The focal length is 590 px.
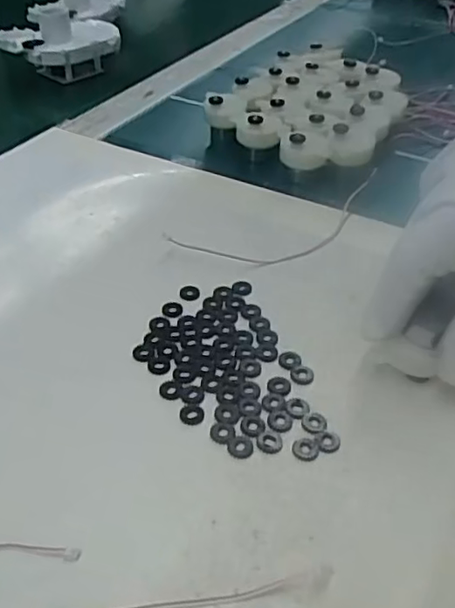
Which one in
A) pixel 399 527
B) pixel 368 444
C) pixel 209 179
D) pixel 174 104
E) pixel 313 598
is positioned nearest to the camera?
pixel 313 598

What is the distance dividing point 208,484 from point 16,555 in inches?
2.93

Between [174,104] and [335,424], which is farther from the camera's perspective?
[174,104]

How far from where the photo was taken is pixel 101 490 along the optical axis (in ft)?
0.748

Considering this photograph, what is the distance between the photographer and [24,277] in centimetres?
35.9

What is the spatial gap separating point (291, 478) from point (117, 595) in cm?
7.9

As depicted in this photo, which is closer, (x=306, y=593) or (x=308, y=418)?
(x=306, y=593)

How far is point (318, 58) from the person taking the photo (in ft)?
1.664

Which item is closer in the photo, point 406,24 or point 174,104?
point 174,104

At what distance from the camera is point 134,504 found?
223 millimetres

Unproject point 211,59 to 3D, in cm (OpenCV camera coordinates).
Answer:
(-1.6, -23.7, 58.8)

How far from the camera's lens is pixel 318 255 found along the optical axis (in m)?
0.345

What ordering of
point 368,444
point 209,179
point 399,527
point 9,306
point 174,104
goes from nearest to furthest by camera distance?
1. point 399,527
2. point 368,444
3. point 9,306
4. point 209,179
5. point 174,104

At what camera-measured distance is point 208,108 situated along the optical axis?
1.448 feet

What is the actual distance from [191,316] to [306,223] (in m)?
0.112

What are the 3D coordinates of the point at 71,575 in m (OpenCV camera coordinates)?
(-0.054, 0.094, 0.202)

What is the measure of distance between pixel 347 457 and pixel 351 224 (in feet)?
0.556

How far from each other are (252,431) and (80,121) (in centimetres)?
32.5

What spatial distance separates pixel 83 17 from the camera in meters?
0.574

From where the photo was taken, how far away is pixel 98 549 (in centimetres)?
21.0

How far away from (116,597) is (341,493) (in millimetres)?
92

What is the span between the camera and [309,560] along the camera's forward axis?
21.0 cm

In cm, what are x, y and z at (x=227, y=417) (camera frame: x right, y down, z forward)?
(0.0, 4.9, 25.6)
